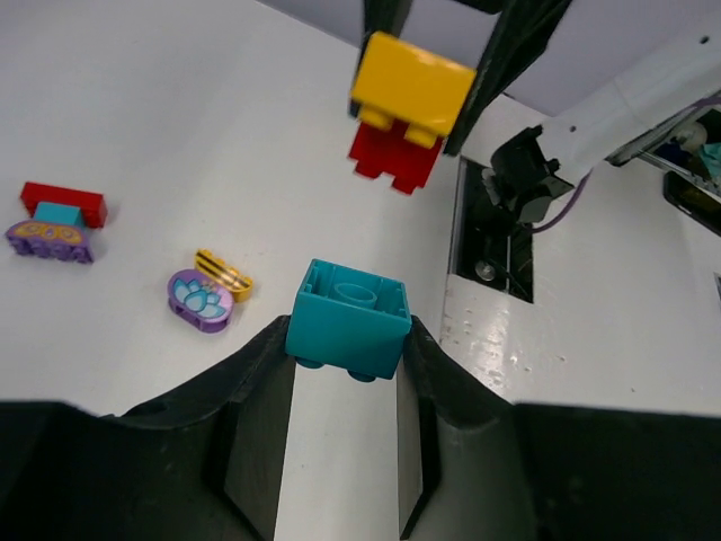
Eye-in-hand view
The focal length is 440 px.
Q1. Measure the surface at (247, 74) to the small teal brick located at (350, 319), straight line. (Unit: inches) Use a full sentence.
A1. distance from the surface at (247, 74) to the small teal brick located at (350, 319) is roughly 21.8 in

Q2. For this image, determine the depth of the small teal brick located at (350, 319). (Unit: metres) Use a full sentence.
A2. The estimated depth of the small teal brick located at (350, 319) from the camera is 0.117 m.

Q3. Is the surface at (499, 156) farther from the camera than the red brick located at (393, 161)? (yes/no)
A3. yes

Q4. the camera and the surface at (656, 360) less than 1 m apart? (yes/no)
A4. yes

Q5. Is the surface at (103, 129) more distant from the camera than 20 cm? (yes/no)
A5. yes

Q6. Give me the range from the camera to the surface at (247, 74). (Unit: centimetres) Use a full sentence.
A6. From the lens, the surface at (247, 74) is about 57.5 cm away.

